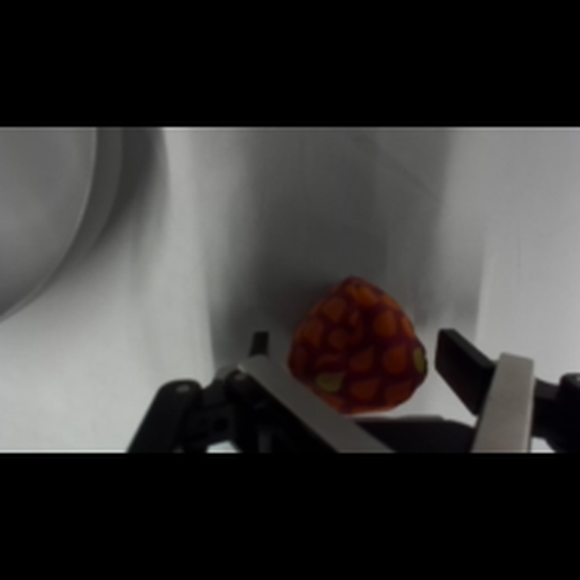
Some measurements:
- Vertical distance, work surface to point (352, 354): 48 millimeters.
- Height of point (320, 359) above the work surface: 50 millimeters.
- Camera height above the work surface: 171 millimeters.
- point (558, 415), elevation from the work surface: 86 millimeters.
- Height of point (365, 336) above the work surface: 46 millimeters.
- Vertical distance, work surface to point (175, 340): 0 millimeters.
